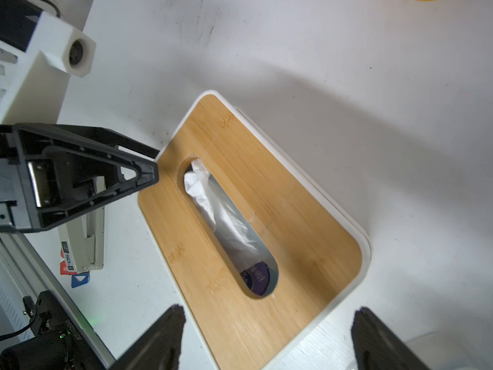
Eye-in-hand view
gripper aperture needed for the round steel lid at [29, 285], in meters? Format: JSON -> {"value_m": null}
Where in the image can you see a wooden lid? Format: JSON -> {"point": [287, 237]}
